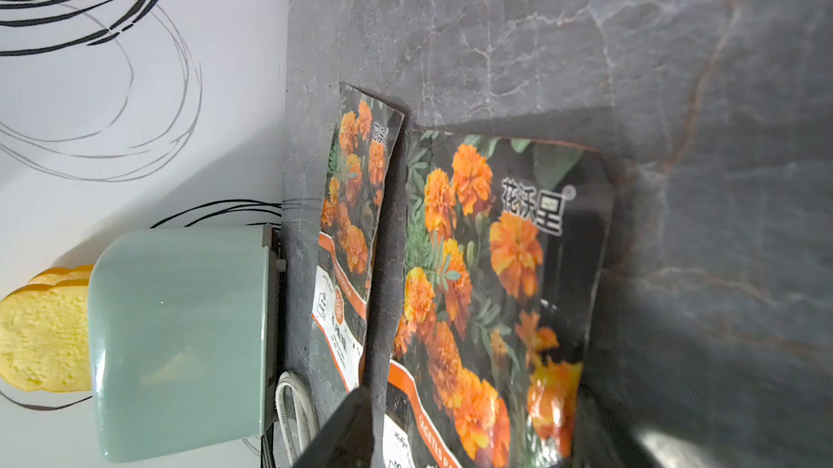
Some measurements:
**Question:** how far forward must the claw go to be level with the pale green toaster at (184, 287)
**Answer:** 22.8 cm.

**Question:** Left or right: which way must the jaws travel to line up with the pale green toaster?
**Answer:** Left.

